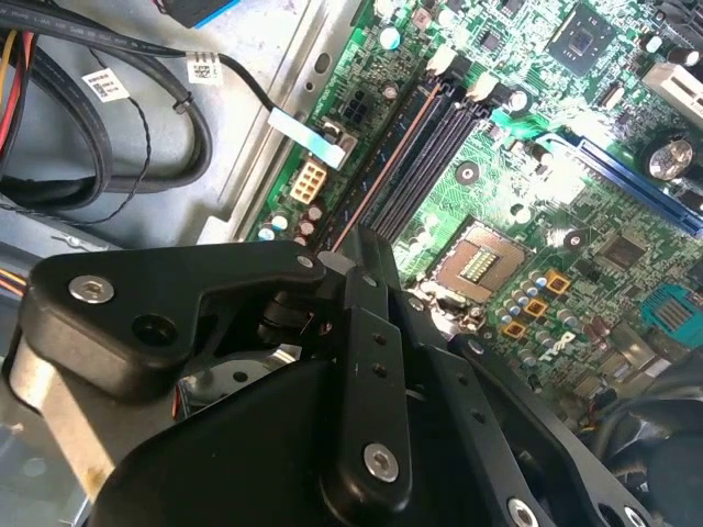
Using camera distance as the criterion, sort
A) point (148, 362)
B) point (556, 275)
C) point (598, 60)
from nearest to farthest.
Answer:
point (148, 362) < point (598, 60) < point (556, 275)

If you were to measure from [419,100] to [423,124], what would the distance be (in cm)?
1.8

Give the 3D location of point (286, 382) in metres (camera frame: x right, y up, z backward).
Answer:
(-0.012, -0.022, -0.080)

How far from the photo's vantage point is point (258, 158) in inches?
8.55

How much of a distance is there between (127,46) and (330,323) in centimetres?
14.4

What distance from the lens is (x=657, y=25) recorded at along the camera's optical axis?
0.18m

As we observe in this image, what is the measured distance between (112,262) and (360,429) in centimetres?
5.2

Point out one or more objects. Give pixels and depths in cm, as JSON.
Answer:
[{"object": "ram", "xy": [374, 187], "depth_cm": 18.1}]

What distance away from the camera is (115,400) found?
0.07m

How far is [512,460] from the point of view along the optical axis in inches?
2.94

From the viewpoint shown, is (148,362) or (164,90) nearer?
(148,362)

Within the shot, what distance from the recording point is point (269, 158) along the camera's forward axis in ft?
0.71

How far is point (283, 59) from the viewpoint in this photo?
200mm

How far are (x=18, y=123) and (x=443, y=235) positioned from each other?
0.19 m

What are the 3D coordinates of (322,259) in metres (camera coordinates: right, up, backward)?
(-0.008, 0.001, -0.128)

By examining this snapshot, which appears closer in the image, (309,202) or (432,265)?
(309,202)

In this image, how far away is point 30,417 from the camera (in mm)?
71

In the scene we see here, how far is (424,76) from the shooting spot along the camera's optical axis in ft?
0.58
